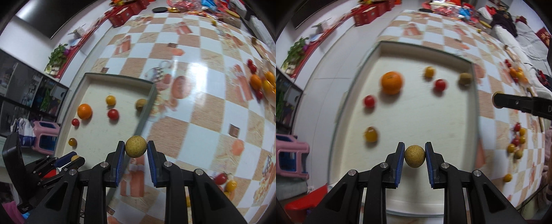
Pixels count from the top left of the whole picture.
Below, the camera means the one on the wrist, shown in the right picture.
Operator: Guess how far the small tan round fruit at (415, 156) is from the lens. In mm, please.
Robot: 105 mm
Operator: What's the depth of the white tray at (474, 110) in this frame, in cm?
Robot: 16 cm
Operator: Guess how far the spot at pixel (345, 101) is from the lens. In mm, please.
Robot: 134 mm
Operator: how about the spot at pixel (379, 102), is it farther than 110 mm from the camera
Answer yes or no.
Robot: Yes
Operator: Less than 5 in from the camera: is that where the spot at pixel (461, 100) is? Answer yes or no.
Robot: No
